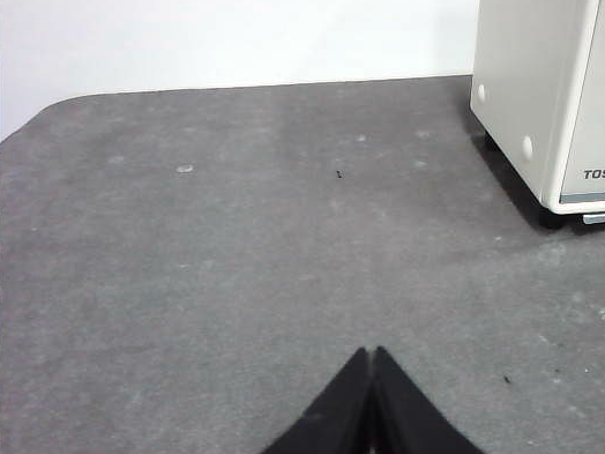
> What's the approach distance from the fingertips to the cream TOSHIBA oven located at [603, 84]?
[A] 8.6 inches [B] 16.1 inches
A
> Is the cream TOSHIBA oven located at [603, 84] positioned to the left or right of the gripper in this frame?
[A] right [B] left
A
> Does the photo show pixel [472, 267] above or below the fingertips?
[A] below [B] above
B
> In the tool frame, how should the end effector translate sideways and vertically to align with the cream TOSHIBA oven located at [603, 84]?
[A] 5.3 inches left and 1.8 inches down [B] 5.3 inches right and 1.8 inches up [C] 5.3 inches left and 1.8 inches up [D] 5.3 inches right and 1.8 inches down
B
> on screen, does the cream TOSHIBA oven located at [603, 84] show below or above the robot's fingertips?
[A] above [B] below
A
